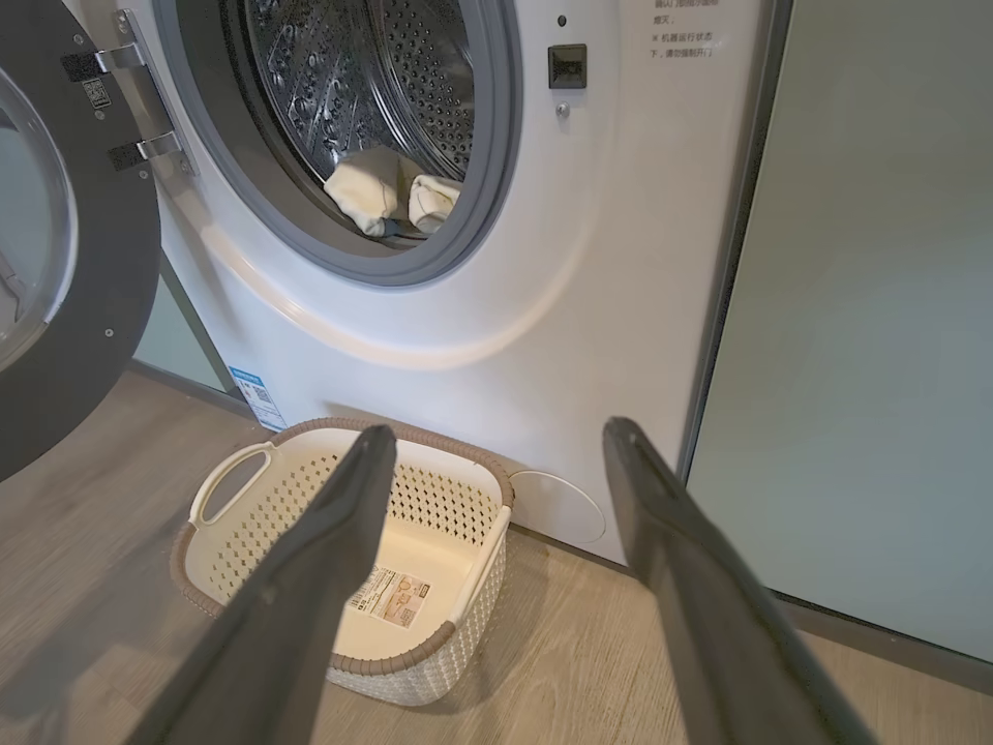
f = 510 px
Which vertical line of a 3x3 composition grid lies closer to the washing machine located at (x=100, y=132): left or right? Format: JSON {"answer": "left"}
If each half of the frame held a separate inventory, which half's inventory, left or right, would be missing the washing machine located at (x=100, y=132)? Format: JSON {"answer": "right"}
